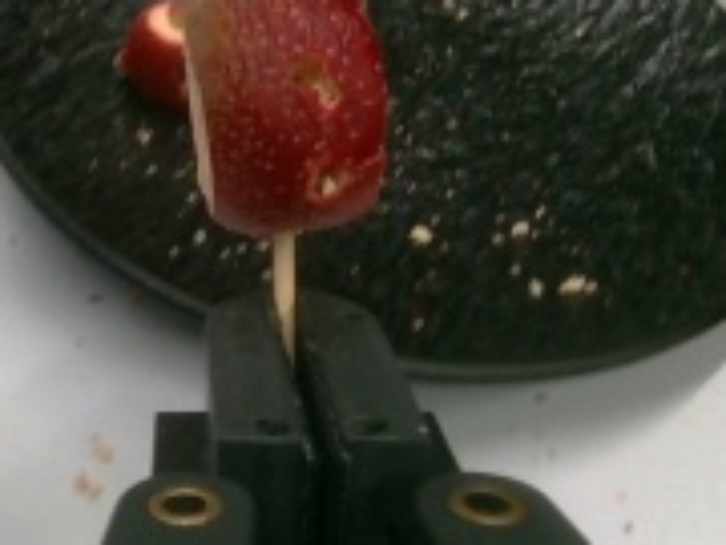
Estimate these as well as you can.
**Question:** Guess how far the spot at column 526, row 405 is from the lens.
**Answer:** 195 mm

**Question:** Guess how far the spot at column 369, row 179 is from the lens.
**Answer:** 86 mm

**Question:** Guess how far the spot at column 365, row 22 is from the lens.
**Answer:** 87 mm

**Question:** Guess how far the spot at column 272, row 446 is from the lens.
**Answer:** 72 mm

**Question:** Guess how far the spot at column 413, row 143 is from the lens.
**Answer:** 231 mm

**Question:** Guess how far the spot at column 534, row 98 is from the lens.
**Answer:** 252 mm

